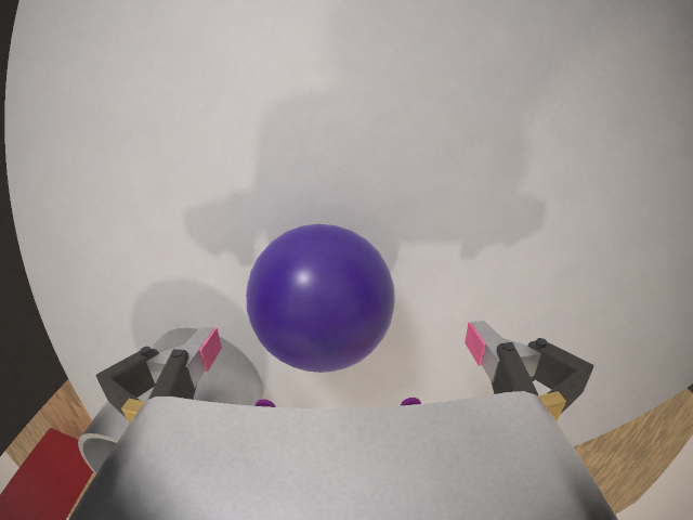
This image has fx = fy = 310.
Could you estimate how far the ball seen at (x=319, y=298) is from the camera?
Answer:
10.6 cm
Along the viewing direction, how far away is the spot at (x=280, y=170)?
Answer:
15.2 cm
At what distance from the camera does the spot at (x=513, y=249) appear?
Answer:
16.8 cm
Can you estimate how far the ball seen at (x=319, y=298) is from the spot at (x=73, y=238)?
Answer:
19.6 cm
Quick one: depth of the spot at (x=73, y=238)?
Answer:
16.0 cm
